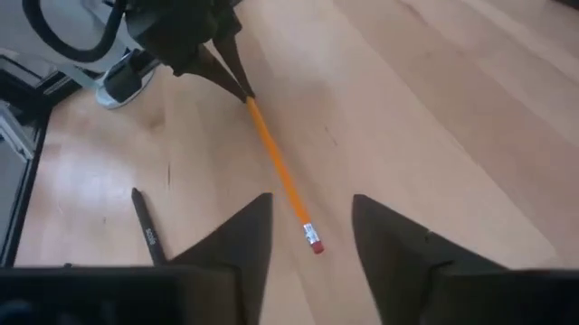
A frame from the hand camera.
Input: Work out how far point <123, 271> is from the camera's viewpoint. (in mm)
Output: roughly 35 millimetres
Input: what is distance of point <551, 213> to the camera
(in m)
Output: roughly 0.161 metres
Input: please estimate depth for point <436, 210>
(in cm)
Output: roughly 18.6 centimetres
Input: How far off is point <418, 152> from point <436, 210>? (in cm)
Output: roughly 4.4 centimetres
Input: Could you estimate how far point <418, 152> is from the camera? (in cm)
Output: roughly 20.8 centimetres
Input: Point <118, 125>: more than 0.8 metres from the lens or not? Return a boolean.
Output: false
